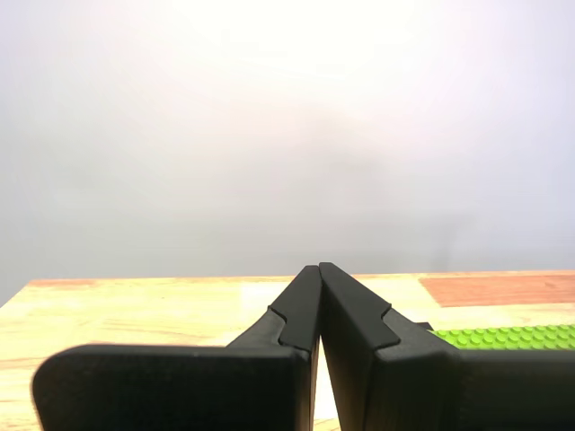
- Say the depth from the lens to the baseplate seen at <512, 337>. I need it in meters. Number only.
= 0.407
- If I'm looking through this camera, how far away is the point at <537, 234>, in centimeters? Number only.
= 115.8
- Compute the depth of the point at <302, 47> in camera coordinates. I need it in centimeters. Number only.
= 88.9
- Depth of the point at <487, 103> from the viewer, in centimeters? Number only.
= 99.7
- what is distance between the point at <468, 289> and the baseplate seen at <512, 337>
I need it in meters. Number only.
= 0.112
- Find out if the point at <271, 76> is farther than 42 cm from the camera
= yes
